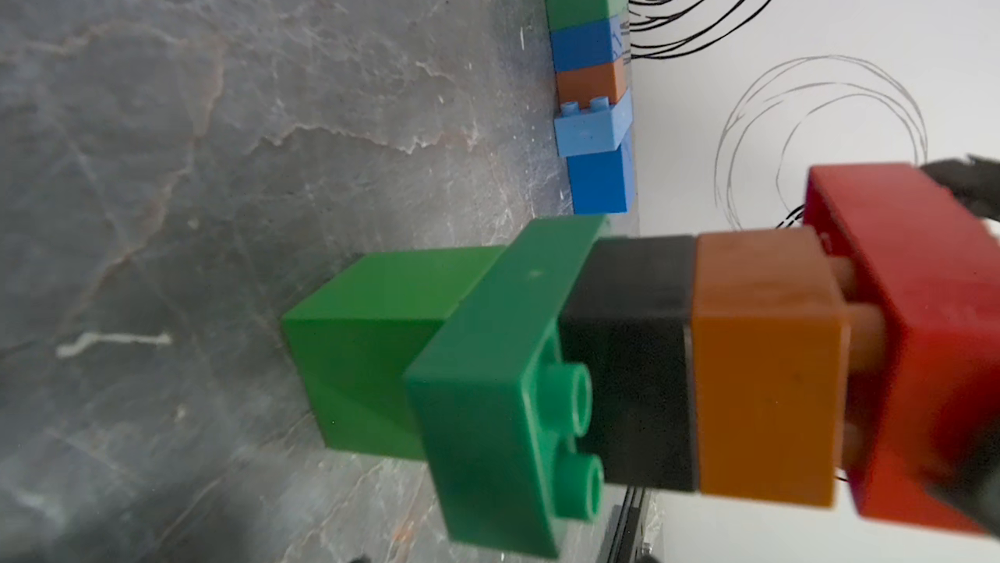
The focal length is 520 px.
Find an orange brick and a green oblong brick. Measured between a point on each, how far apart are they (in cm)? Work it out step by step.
Orange brick: pixel (768, 377), depth ≈ 7.2 cm
Green oblong brick: pixel (485, 393), depth ≈ 7.1 cm
Difference across the image ≈ 3.9 cm
Depth difference = 7.2 - 7.1 = 0.1 cm
Distance = √(difference across the image² + depth difference²) = √(3.9² + 0.1²) = 3.9 cm
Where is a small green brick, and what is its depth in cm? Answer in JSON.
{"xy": [363, 359], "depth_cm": 10.1}
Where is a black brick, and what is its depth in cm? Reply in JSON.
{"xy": [630, 359], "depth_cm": 7.8}
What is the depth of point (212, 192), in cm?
9.1
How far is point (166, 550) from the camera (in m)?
0.082
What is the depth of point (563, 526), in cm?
8.2
